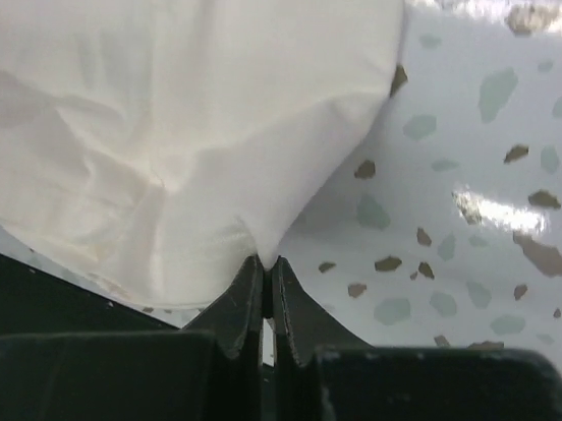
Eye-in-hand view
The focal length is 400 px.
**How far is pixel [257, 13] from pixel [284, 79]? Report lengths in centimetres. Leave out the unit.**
3.2

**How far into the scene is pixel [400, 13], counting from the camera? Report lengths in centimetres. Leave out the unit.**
17.1

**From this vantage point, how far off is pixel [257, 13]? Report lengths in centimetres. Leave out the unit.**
18.3

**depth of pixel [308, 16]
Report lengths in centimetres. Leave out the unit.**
17.9

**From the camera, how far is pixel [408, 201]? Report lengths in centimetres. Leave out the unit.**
19.6

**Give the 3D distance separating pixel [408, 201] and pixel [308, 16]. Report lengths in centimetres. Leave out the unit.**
9.8

